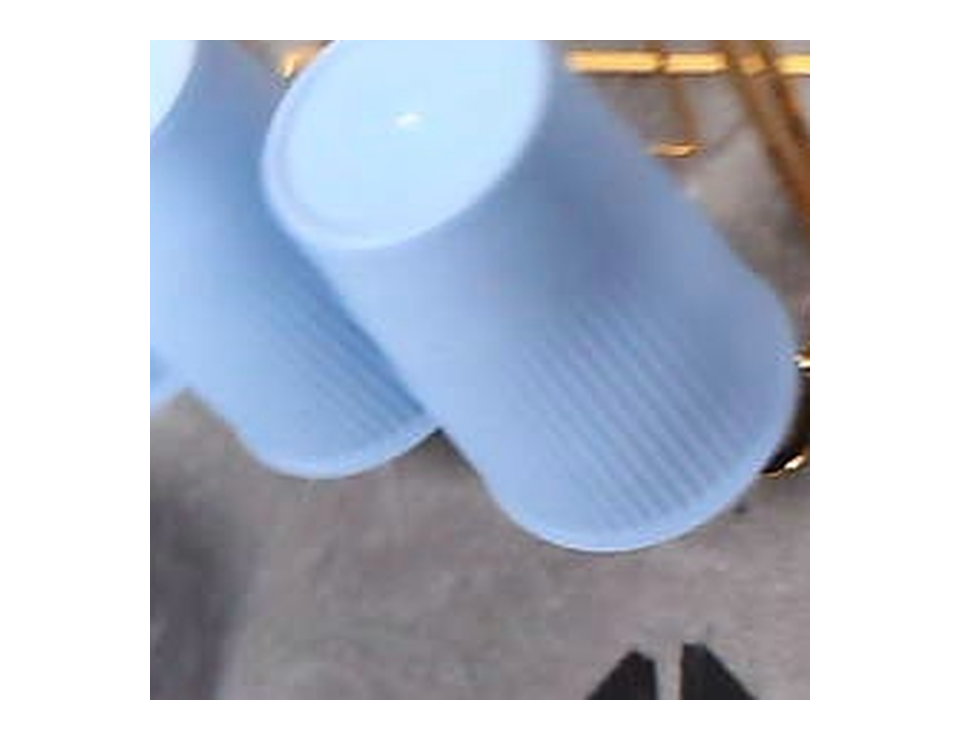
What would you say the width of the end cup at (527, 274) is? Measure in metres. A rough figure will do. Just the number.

0.06

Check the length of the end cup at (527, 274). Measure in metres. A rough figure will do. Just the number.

0.13

